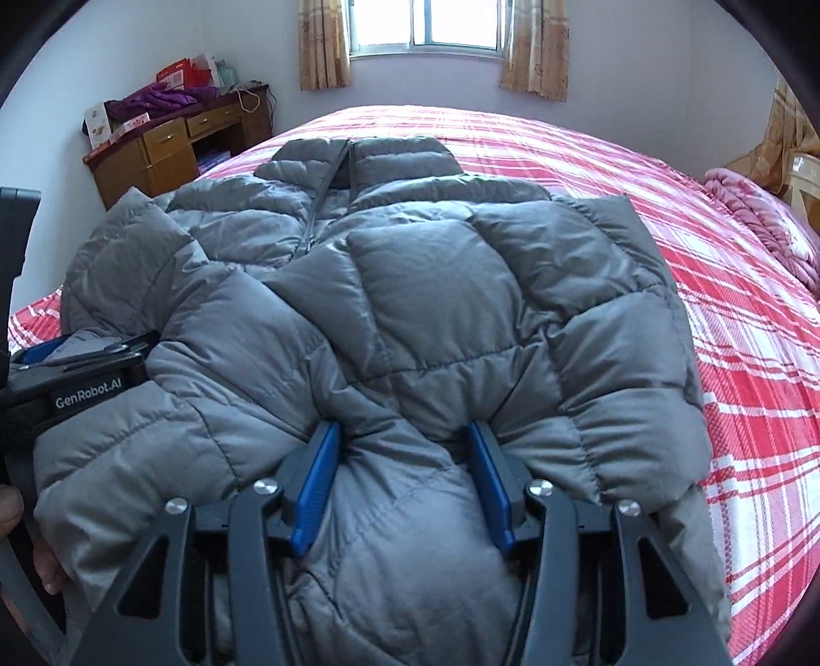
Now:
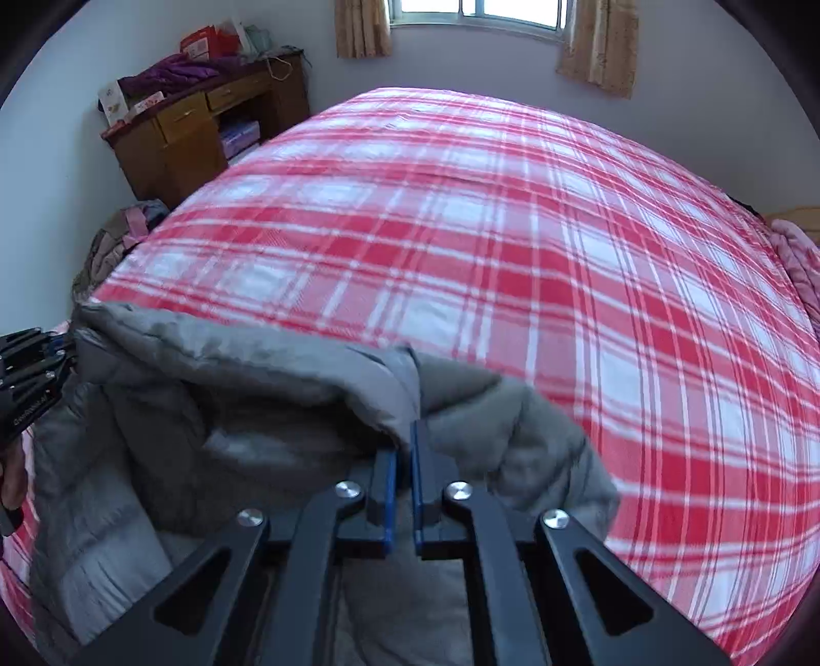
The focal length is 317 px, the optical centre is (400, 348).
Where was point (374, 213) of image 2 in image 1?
hidden
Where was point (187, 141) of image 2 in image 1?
[167, 164]
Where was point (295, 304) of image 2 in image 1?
hidden
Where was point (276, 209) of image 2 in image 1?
hidden
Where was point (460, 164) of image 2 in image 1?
[447, 135]
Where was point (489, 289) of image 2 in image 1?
hidden
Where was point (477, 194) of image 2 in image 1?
[469, 147]
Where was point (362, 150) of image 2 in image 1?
[363, 133]
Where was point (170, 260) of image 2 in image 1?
hidden
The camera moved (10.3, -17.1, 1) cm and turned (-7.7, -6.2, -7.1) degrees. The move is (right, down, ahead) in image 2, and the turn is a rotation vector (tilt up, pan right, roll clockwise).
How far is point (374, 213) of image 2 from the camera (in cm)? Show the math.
Same point in image 1: hidden, so can't triangulate
Estimated depth ≈ 34.5 cm
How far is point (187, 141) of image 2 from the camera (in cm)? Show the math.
Same point in image 1: (167, 164)
Lens distortion: too large to triangulate
Estimated depth ≈ 93.7 cm
